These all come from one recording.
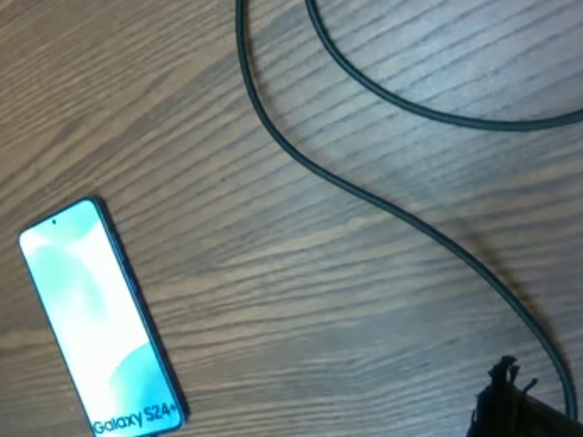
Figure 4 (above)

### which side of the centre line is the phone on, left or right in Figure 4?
left

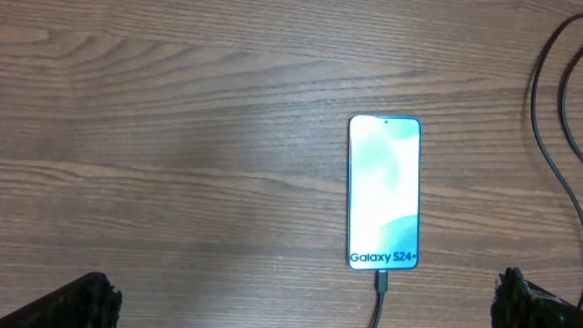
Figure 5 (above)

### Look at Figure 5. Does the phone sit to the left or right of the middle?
right

